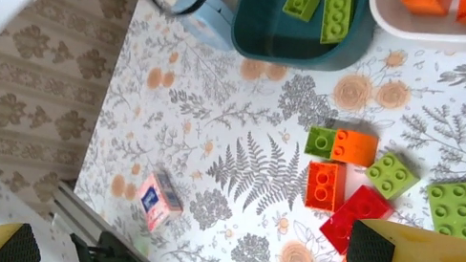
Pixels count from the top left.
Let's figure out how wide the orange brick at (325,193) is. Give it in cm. Somewhere near 3.6 cm.
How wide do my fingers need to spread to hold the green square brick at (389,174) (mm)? roughly 33 mm
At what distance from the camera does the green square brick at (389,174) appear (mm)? That's 342 mm.
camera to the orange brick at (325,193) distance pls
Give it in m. I'd estimate 0.384 m.
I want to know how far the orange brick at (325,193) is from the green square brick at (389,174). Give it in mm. Approximately 67 mm.
